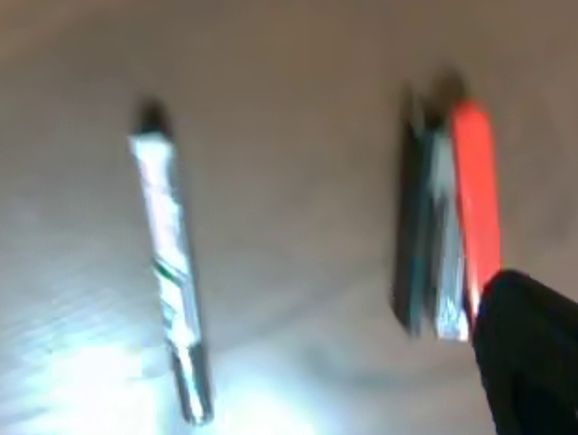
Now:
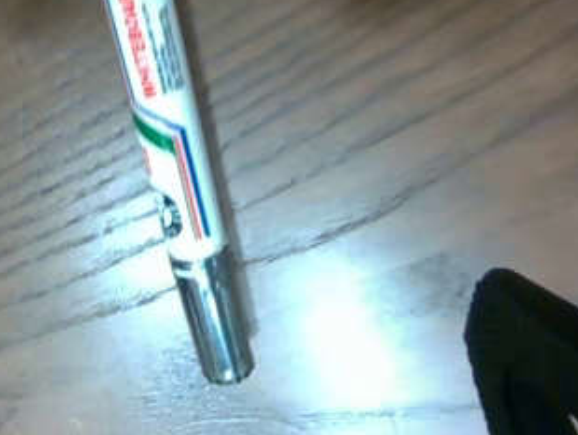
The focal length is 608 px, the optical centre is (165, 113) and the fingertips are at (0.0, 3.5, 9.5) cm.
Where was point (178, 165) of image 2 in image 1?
[180, 293]
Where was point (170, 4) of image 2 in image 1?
[184, 216]
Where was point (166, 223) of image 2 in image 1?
[166, 318]
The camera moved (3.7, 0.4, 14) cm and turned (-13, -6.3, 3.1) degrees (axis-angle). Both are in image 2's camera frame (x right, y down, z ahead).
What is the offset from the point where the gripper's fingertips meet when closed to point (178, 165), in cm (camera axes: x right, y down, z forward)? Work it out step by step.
Match in image 1: (180, 293)
Lens distortion: small
With the camera's turn undone = (180, 293) rotated by (13, 6.3, -3.1) degrees = (251, 148)
Parallax in x = 251 − 178 = 73 px
Pixels from centre = 251 − 165 = 86 px
Depth = (focal length × move right − pixels from centre × move ahead) ÷ parallax = (608 × 3.7 − 86 × 14) ÷ 73 = (2249.6 − 1204) ÷ 73 = 1045.6 ÷ 73 = 14.3 cm
Right of the camera = (x − centre x) × depth ÷ focal length = (178 − 165) × 14.3 ÷ 608 = 0.3 cm
Down from the camera = (y − centre y) × depth ÷ focal length = (165 − 113) × 14.3 ÷ 608 = 1.2 cm
From the fingertips = (right, down, depth) − fingertips = (0.3, 1.2, 14.3) − (0.0, 3.5, 9.5) = (0.3, -2.3, 4.8) cm
Would the fingertips close on that exact spot? no
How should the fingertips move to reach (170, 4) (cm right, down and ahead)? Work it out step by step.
Match in image 1: (184, 216)
Lens distortion: small
With the camera's turn undone = (184, 216) rotated by (13, 6.3, -3.1) degrees = (253, 74)
Parallax in x = 253 − 170 = 83 px
Pixels from centre = 253 − 165 = 88 px
Depth = (focal length × move right − pixels from centre × move ahead) ÷ parallax = (608 × 3.7 − 88 × 14) ÷ 83 = (2249.6 − 1232) ÷ 83 = 1017.6 ÷ 83 = 12.3 cm
Right of the camera = (x − centre x) × depth ÷ focal length = (170 − 165) × 12.3 ÷ 608 = 0.1 cm
Down from the camera = (y − centre y) × depth ÷ focal length = (4 − 113) × 12.3 ÷ 608 = -2.2 cm
From the fingertips = (right, down, depth) − fingertips = (0.1, -2.2, 12.3) − (0.0, 3.5, 9.5) = (0.1, -5.7, 2.8) cm
Would the fingertips close on that exact spot? no
